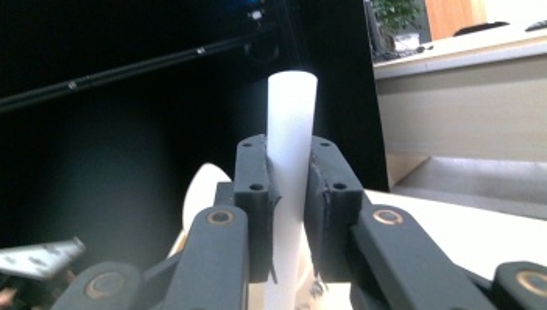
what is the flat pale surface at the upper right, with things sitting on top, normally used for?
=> working at or putting things on
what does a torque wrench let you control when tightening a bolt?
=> how much twisting force is applied
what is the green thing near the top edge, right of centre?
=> plant
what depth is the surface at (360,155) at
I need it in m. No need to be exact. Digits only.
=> 1.6
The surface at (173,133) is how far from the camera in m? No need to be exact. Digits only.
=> 1.5
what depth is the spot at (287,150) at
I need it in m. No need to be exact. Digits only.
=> 0.1
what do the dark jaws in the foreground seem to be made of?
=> plastic, by the look of it
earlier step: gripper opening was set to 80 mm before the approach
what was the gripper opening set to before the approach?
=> 80 mm
